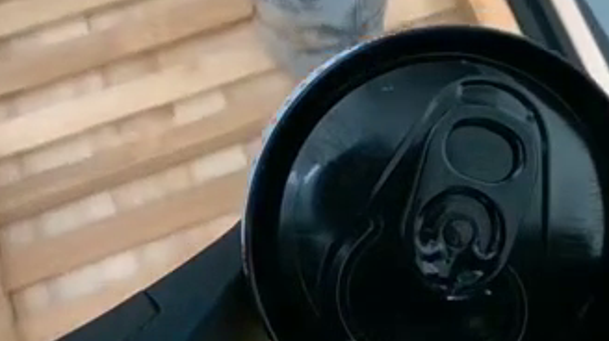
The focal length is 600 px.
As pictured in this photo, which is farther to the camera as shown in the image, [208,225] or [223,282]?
[208,225]

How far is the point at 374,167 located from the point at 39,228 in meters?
0.21

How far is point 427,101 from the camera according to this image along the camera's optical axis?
0.09 m

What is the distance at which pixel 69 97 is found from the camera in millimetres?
275

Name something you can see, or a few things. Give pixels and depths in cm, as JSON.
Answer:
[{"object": "black-topped can", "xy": [450, 230], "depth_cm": 8.3}]

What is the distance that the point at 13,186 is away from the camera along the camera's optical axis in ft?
0.87

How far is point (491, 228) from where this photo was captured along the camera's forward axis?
8.3 cm

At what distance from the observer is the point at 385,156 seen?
8.6cm

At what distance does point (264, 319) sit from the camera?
8.5 cm

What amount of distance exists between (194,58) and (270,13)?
0.07 meters

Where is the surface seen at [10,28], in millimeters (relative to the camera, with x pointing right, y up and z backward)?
(-128, 63, -279)

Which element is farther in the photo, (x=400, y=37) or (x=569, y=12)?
(x=569, y=12)

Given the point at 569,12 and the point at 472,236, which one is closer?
the point at 472,236

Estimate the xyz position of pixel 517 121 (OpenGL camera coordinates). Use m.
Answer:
(0.030, 0.007, -0.082)

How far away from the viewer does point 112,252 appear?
0.26m

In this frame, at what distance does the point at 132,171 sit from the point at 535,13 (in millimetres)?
192

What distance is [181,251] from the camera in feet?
0.85

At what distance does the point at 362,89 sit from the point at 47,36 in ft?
0.77
